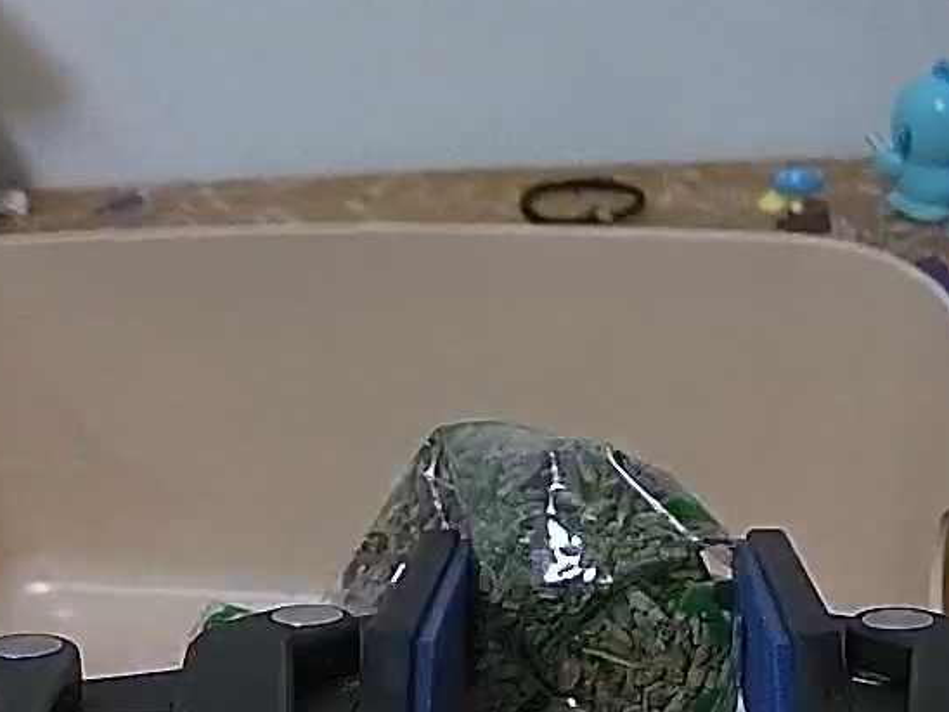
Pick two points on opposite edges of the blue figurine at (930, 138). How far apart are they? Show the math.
True size ≈ 7.5 cm
Opposite edges: (919, 221), (941, 61)
Size in pixels = sqrt((941 - 919)^2 + (221 - 61)^2) = 162 px
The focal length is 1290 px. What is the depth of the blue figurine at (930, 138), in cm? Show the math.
Distance = focal length * true size / size in pixels = 1290 * 7.5 / 162 = 59.7 cm
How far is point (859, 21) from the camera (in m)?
0.631
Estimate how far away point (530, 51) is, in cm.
64.0
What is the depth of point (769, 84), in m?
0.647
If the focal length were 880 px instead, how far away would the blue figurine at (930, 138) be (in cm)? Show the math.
Distance = focal length * true size / size in pixels = 880 * 7.5 / 162 = 40.7 cm
